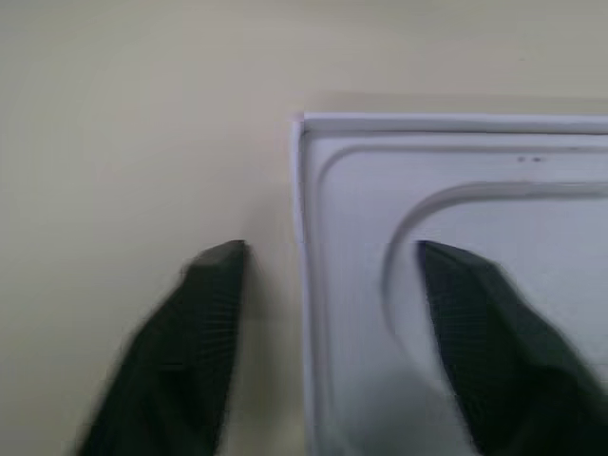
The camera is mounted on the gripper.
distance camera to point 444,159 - 111 mm
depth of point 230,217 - 100 mm
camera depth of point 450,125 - 112 mm
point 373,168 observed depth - 105 mm
